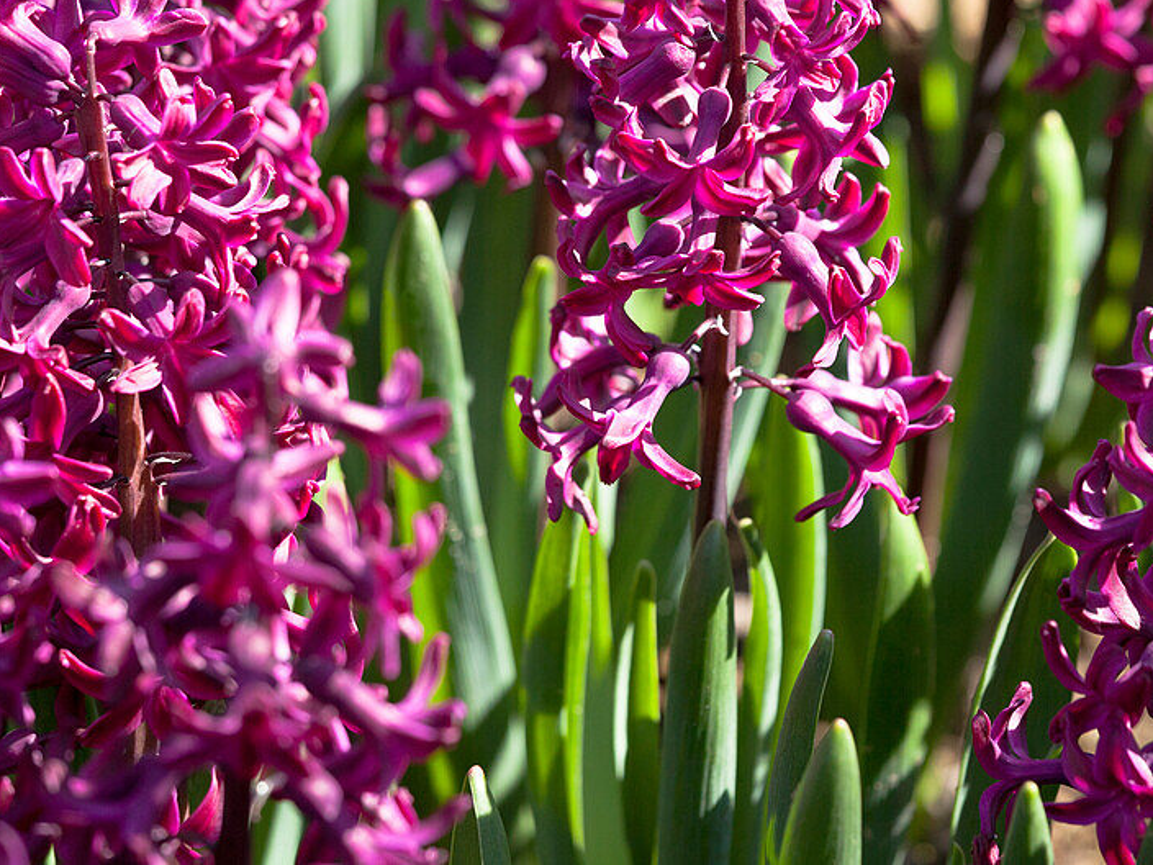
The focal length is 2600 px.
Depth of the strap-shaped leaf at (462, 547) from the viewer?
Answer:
483mm
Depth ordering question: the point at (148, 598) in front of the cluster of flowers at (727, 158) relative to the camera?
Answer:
yes
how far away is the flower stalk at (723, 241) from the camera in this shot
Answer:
396mm
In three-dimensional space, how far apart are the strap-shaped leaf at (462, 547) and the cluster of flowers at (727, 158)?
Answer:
133mm
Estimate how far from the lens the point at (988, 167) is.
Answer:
620mm
